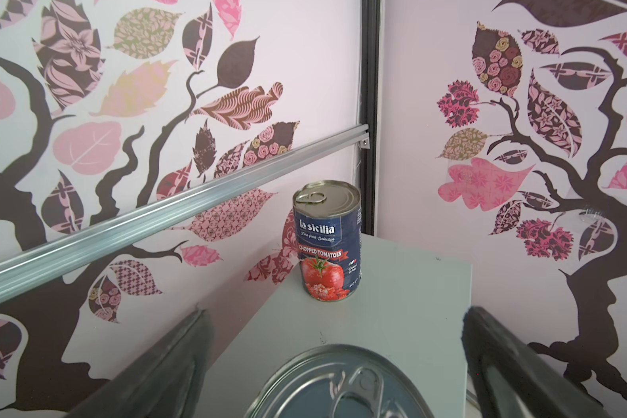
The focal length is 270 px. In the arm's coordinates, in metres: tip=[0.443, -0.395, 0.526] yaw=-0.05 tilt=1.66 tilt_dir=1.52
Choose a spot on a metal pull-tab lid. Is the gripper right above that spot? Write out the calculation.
Metal pull-tab lid: pixel (315, 197)
Where the gripper would land: below the image
Error right in the image: about -0.021 m
Error up in the image: about 0.193 m
Image right, in the arm's axes = (cos(yaw), sin(yaw)) = (cos(-0.05), sin(-0.05)) = (0.999, -0.050)
Image up, in the arm's axes = (-sin(yaw), cos(yaw)) = (0.050, 0.999)
Move = error right * image right + error up * image up = -0.021 * (0.999, -0.050) + 0.193 * (0.050, 0.999) = (-0.011, 0.194) m
Target = tip + move = (0.443, -0.395) + (-0.011, 0.194) = (0.432, -0.201) m
Length of the move = sqrt((-0.011)^2 + 0.194^2) = 0.194 m
Lined up (within 0.02 m)? 0.194 >= 0.02, so no
